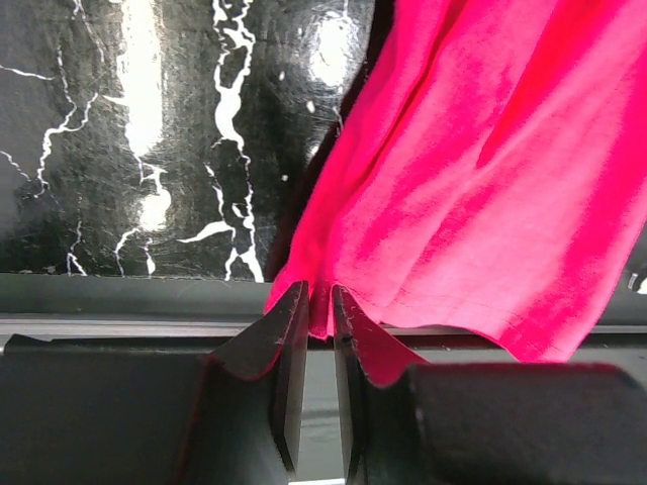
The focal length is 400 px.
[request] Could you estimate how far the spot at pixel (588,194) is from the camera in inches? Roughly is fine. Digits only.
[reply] 7
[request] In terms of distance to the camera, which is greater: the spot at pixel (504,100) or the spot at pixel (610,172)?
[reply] spot at pixel (610,172)
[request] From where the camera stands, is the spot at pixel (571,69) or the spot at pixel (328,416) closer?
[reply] spot at pixel (571,69)
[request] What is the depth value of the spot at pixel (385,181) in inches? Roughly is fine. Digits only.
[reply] 6
